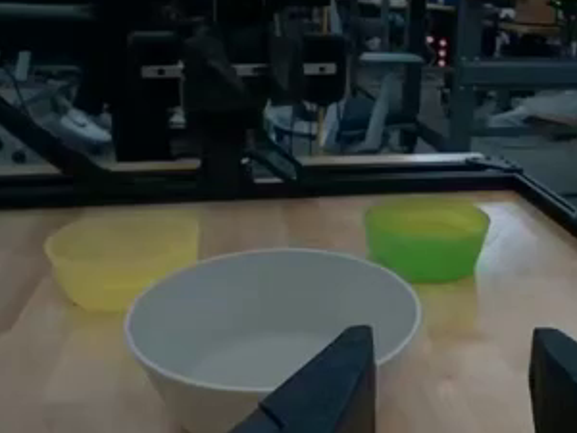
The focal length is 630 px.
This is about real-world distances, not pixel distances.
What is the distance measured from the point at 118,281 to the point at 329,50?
271 millimetres

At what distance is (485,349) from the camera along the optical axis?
43.5cm

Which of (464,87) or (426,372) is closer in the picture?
(426,372)

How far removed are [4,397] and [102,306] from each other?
116mm

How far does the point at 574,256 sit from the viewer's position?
580mm

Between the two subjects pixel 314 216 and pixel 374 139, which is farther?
pixel 374 139

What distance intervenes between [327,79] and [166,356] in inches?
12.08

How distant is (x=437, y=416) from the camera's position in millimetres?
366

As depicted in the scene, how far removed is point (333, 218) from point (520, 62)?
6.348ft

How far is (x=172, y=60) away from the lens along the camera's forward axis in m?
0.568

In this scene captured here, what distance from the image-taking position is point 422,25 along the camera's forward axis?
2603 mm

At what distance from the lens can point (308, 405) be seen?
0.075 meters

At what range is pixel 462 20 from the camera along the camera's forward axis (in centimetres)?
223.6

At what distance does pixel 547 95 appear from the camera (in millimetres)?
2756

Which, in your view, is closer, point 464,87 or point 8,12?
point 8,12

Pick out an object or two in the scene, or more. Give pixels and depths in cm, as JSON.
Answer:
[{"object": "grey bowl", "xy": [270, 333], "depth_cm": 44.5}]

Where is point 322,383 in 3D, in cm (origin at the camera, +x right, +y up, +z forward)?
(0.5, -2.2, 8.1)

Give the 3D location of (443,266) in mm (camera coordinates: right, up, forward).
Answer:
(136, -44, 534)
